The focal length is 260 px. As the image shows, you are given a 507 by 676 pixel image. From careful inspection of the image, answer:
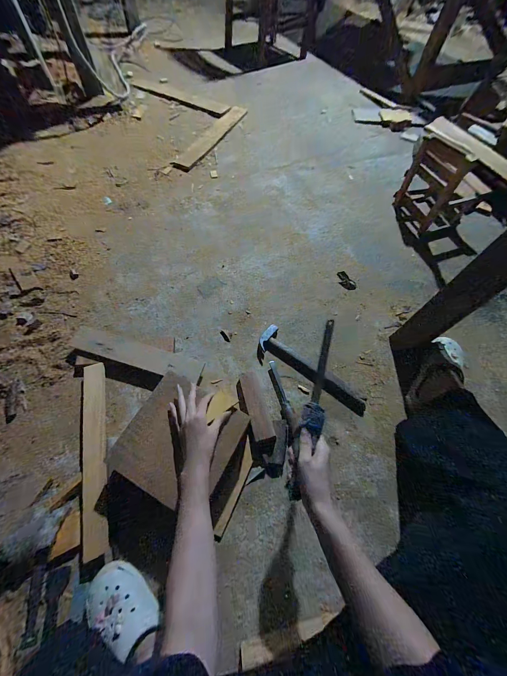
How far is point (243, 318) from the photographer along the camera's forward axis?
0.822 metres

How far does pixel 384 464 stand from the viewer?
640mm

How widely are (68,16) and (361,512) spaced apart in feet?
7.060

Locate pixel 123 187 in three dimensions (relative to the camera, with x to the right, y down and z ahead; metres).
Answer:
(-0.549, -0.635, 1.095)

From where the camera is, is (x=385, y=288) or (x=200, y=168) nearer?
(x=385, y=288)

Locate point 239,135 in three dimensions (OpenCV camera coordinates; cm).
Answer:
(-7.5, -108.1, 138.5)

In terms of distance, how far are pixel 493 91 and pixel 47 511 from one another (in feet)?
9.494

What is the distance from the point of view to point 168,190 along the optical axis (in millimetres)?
1102

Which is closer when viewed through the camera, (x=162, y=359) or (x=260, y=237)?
(x=162, y=359)

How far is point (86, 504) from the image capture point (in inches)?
21.54

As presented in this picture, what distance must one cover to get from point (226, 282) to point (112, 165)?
0.870 metres

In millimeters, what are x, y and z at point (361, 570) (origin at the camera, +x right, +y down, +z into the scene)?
(145, 314, 348)

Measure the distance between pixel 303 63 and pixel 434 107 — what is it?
0.979 meters

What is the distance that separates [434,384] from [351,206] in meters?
0.830

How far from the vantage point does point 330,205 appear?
1114mm

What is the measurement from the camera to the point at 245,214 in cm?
105.7

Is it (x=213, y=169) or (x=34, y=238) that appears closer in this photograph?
(x=34, y=238)

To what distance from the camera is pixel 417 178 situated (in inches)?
40.04

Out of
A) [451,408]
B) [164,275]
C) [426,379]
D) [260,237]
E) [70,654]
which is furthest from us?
[260,237]

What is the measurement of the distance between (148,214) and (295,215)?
1.936 ft

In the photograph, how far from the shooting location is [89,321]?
0.791 meters

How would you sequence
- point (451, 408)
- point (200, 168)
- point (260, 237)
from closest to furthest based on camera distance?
point (451, 408), point (260, 237), point (200, 168)

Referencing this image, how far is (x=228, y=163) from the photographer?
123.0 centimetres
